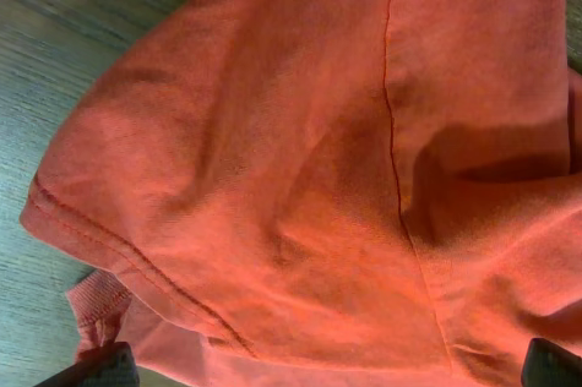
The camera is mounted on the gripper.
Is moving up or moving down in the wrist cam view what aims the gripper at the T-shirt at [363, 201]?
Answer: up
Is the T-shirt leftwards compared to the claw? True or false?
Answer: False
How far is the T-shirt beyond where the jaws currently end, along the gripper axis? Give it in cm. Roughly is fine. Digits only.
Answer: 7
